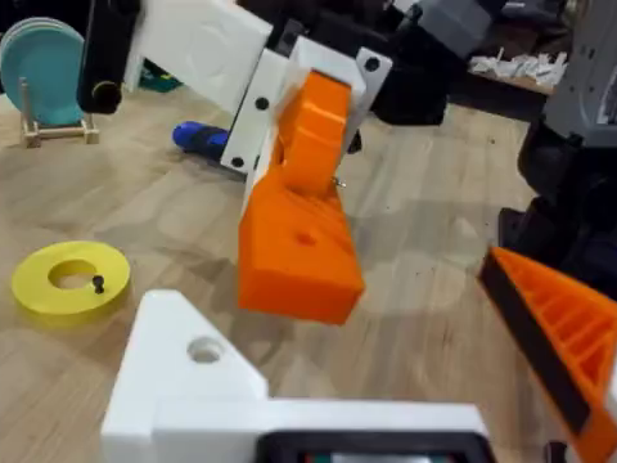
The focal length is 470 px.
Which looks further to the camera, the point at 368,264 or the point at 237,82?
the point at 368,264

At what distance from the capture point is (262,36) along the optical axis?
269 millimetres

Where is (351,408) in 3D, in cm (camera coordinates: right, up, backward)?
(0.9, -3.9, -10.5)

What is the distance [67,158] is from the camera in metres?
0.54

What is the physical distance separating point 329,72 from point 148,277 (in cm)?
26.5

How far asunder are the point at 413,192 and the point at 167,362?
0.53m

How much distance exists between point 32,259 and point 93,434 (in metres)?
0.17

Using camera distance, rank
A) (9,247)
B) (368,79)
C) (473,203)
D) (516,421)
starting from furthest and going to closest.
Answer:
(473,203), (9,247), (516,421), (368,79)

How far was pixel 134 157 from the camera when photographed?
566 millimetres

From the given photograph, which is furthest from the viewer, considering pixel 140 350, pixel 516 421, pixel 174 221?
pixel 174 221

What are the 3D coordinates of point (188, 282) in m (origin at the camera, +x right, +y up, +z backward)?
(-0.106, -0.045, -0.403)

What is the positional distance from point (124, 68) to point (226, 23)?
0.09 metres

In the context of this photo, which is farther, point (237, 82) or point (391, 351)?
point (391, 351)

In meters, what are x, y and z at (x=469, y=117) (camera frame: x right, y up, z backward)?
(0.295, 0.209, -0.896)

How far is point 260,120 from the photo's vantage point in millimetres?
273

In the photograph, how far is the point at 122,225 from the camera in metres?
0.45

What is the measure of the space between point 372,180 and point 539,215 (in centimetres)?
20.8

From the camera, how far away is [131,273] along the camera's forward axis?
399 millimetres

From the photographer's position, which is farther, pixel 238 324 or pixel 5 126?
pixel 5 126

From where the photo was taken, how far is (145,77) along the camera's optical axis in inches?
29.55

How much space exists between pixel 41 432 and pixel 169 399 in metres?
0.23

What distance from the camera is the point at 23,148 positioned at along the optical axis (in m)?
0.54

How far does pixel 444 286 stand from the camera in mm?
464
